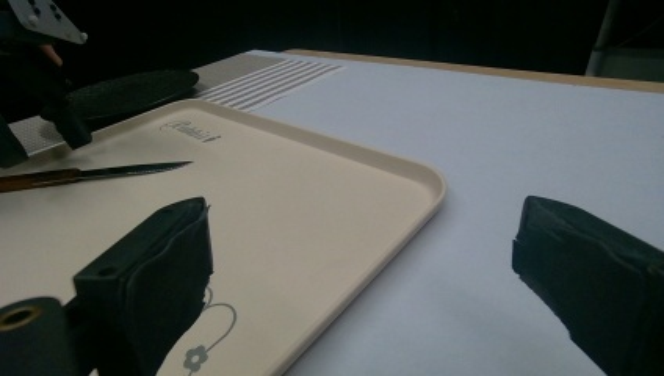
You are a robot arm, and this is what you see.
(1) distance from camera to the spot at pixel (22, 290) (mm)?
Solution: 205
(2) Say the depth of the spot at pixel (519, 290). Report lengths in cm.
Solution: 17.4
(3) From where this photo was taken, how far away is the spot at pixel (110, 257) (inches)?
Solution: 2.5
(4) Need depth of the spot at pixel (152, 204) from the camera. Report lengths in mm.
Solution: 269
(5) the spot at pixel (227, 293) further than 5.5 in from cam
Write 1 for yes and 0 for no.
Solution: 1
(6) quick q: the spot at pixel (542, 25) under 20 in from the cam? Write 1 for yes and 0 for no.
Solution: 0
